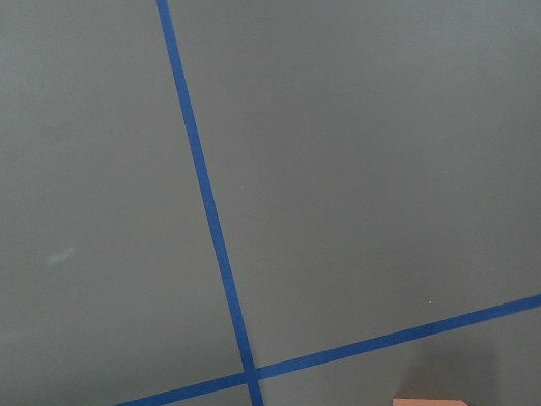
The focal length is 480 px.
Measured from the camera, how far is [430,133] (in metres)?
0.45

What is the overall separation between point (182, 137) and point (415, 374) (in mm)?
296

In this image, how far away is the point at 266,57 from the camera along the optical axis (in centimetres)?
44.9

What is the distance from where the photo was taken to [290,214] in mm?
437

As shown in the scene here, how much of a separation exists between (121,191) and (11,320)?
0.15 metres

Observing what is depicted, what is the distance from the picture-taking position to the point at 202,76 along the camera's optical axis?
1.465 ft

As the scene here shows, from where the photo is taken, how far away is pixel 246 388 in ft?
1.39

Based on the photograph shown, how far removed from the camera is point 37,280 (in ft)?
1.41

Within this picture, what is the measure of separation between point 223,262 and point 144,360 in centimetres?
11.0

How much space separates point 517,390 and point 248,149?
12.57 inches

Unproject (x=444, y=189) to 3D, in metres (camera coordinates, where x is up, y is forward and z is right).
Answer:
(0.013, 0.441, 0.158)

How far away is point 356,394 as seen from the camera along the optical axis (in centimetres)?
42.4

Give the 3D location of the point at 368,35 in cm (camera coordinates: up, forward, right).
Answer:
(15.8, 45.2, 9.2)

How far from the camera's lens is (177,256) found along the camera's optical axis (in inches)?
17.02

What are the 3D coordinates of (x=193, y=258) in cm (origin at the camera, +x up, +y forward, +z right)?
(-5.0, 43.2, -6.9)

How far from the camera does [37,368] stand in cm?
42.2

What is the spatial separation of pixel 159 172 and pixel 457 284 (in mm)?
287

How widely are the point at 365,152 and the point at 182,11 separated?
0.714 ft
